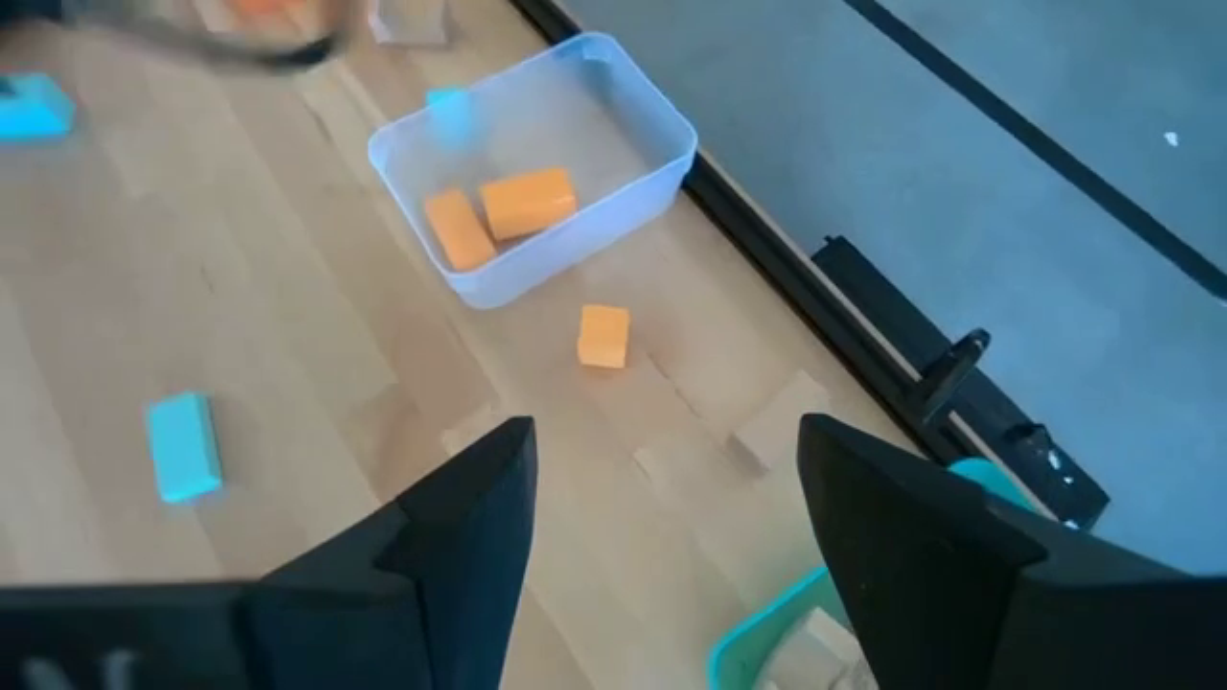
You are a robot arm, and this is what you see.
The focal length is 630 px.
> Working up from the photo's lower edge, would the small wood block at pixel <602, 319> be met later than the orange block at pixel <530, 200>?
[1] yes
[2] no
[2] no
> A curtain is lowered over the photo from its top edge. Which of the orange block at pixel <530, 200> or the small wood block at pixel <602, 319> gets covered first?
[1] the small wood block
[2] the orange block
[2] the orange block
